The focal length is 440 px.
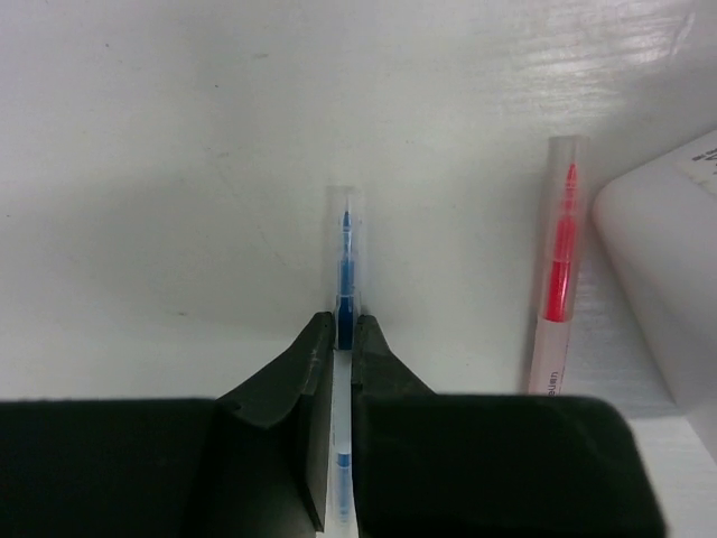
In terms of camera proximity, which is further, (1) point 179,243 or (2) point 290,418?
(1) point 179,243

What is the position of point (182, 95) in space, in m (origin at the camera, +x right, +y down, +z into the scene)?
(-0.054, -0.054, 0.131)

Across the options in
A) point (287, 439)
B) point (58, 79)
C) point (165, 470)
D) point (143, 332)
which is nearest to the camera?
point (165, 470)

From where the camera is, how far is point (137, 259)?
15.8cm

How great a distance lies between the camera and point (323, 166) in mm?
133

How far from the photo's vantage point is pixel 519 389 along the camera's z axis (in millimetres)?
155

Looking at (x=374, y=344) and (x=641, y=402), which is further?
(x=641, y=402)

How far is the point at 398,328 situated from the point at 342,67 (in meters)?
0.085

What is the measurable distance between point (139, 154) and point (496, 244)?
118 mm

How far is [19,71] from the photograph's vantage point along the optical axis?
0.445ft

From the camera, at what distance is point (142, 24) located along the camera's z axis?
0.124 metres

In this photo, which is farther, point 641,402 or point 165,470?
point 641,402

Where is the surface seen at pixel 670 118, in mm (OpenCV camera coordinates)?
(81, -41, 113)

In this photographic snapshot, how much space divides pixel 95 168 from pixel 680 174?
0.170m

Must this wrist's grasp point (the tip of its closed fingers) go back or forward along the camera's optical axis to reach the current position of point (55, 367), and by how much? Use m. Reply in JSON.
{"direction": "forward", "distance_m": 0.039}

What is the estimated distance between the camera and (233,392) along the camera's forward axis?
0.274 feet

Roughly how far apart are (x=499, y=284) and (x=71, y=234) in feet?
0.499

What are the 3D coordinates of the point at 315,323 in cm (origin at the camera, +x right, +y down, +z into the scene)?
(-1.4, 1.5, 13.4)

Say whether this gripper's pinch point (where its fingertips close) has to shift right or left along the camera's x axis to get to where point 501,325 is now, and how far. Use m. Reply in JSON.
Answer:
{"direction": "right", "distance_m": 0.052}

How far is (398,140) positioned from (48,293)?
149 mm

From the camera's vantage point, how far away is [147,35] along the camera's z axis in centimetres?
12.5

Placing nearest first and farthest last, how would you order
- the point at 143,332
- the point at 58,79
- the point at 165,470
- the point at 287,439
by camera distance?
the point at 165,470 < the point at 287,439 < the point at 58,79 < the point at 143,332

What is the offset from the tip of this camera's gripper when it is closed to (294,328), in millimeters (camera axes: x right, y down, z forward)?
(-19, 3, 10)

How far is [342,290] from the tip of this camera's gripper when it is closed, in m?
0.011

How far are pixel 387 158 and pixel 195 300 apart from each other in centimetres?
8.8

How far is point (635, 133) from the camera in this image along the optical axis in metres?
0.116

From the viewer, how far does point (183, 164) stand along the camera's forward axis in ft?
0.459
